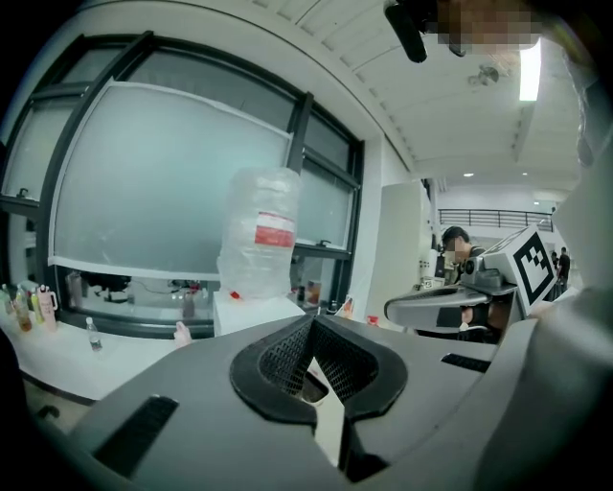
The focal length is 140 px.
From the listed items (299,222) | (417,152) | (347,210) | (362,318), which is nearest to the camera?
(299,222)

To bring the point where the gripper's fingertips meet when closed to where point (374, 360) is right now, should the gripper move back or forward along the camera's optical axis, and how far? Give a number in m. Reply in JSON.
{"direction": "back", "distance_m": 0.061}

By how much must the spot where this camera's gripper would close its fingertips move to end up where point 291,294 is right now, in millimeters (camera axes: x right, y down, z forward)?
(-200, 501, 1391)

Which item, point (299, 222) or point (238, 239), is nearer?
point (238, 239)

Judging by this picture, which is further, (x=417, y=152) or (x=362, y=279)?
(x=417, y=152)

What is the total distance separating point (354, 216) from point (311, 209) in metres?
0.573

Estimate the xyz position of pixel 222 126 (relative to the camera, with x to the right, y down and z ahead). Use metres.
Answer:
(-0.599, -0.810, 0.750)

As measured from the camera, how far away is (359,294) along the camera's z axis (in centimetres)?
138.1

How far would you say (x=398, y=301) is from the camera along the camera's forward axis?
13.6 centimetres

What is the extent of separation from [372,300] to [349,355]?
1.477m

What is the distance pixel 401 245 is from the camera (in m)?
1.181

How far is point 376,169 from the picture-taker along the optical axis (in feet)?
4.779

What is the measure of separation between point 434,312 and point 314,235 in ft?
3.994

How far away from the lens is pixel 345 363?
65 millimetres

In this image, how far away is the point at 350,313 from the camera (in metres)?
1.239

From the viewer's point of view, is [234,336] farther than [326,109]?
No

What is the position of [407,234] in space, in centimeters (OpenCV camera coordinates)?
(87.3, -7.9, 115.1)

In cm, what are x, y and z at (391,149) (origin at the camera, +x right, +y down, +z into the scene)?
(111.3, -128.5, 162.1)

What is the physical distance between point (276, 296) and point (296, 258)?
0.996m

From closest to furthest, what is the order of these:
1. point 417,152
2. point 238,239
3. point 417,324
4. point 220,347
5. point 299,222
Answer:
point 220,347 < point 417,324 < point 238,239 < point 299,222 < point 417,152

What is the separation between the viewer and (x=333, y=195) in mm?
1422

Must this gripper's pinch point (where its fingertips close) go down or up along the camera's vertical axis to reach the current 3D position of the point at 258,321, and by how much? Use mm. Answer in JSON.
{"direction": "down", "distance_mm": 177}

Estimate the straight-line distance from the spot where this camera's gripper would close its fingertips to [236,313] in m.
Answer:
0.396

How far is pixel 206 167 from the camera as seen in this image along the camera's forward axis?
2.435 feet

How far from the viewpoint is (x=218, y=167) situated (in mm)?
793

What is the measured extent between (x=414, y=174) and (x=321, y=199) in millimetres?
2129

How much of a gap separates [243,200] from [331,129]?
166.3 centimetres
